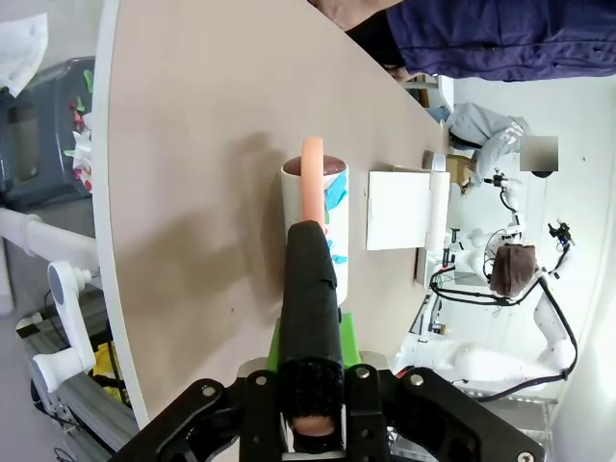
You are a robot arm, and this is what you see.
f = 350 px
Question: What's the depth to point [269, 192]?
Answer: Around 23.3 centimeters.

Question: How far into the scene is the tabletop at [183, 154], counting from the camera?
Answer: Around 16.0 centimeters.

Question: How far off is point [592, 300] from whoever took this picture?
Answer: Around 318.3 centimeters.

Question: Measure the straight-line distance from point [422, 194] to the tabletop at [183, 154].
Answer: Around 35.2 centimeters.

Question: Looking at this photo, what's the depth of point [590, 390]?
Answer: Around 269.0 centimeters.

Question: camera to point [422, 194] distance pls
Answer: Around 44.3 centimeters.

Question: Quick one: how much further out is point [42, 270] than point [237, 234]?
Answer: Around 51.6 centimeters.

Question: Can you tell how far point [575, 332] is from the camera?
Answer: Around 334.6 centimeters.

